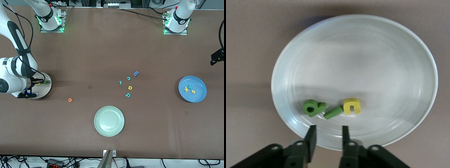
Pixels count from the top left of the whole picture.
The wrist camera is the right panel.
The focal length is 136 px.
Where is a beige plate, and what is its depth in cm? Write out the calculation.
Position in the image: (394, 52)
Endpoints: (271, 90), (437, 72)
Apparent span = √((437 - 271)² + (90 - 72)²) = 167 px
Physical span ≈ 18.9 cm
Depth = focal length × physical span / apparent span = 136 × 18.9 / 167 = 15.4 cm
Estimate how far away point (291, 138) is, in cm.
24.3
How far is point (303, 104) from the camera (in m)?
0.197
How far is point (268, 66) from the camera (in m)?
0.174
